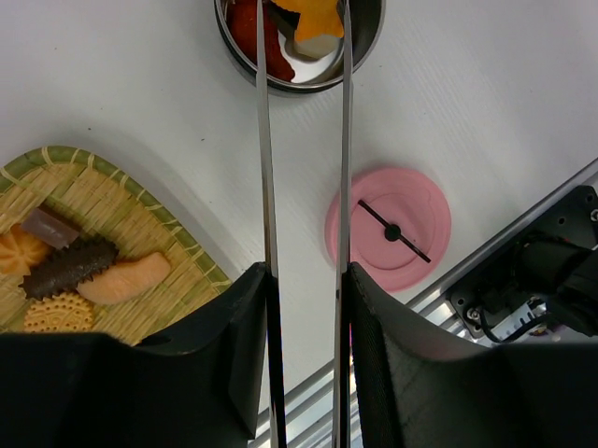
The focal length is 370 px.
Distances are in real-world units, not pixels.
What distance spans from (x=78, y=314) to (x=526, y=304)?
0.45 m

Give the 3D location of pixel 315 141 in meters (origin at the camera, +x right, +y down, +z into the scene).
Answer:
(0.010, -0.075, 0.331)

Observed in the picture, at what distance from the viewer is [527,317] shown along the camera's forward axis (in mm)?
415

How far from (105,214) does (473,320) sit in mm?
378

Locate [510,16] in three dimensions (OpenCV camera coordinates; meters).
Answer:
(0.195, -0.197, 0.340)

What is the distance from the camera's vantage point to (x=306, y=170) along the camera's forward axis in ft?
1.10

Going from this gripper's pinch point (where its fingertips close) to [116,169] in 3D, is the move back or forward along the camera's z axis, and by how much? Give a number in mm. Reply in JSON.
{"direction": "forward", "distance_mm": 122}

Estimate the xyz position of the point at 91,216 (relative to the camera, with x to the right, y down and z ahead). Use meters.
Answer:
(-0.175, -0.007, 0.297)

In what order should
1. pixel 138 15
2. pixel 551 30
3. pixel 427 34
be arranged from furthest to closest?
pixel 551 30 → pixel 427 34 → pixel 138 15

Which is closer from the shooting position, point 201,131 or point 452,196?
point 201,131

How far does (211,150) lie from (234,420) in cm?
26.5

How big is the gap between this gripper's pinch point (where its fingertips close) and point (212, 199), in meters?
0.20

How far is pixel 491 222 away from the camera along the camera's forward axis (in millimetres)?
384

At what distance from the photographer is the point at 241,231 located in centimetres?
33.6

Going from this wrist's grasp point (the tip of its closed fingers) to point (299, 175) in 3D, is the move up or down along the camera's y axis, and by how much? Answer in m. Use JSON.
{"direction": "up", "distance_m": 0.064}

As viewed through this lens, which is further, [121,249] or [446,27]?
[446,27]

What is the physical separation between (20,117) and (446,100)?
0.36 metres

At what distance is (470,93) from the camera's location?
1.145ft

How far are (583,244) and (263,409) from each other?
1.288 feet

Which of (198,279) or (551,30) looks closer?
(198,279)

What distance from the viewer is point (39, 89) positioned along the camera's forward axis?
0.28 metres

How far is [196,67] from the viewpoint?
29.9cm

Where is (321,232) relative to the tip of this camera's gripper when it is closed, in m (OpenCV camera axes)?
(0.016, -0.011, 0.201)

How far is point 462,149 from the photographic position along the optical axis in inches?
14.17

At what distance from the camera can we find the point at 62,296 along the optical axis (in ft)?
0.97

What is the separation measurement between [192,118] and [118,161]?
0.07 m

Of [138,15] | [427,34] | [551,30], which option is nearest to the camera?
[138,15]
